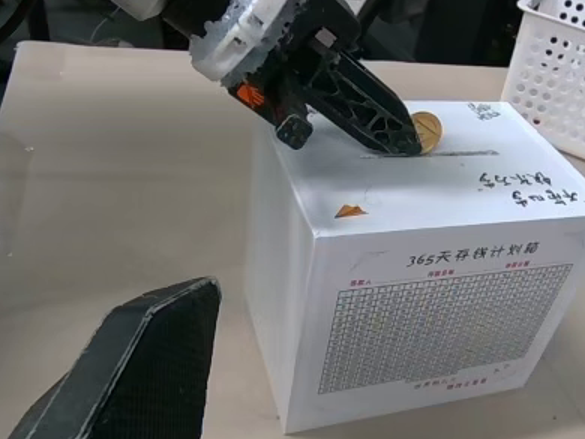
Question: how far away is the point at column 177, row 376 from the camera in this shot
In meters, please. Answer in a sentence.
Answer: Relative to the camera, the point at column 177, row 376 sits at a depth of 0.082 meters.

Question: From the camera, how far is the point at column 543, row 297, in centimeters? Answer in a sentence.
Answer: Seen from the camera, the point at column 543, row 297 lies at a depth of 30.3 centimeters.

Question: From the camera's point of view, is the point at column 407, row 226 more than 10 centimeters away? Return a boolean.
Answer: true

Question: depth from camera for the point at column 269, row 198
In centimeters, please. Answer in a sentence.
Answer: The point at column 269, row 198 is at a depth of 31.9 centimeters.

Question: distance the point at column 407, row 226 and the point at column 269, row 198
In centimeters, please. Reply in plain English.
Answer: Straight-line distance, the point at column 407, row 226 to the point at column 269, row 198: 9.0 centimeters.

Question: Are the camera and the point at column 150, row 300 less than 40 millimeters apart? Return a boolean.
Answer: false

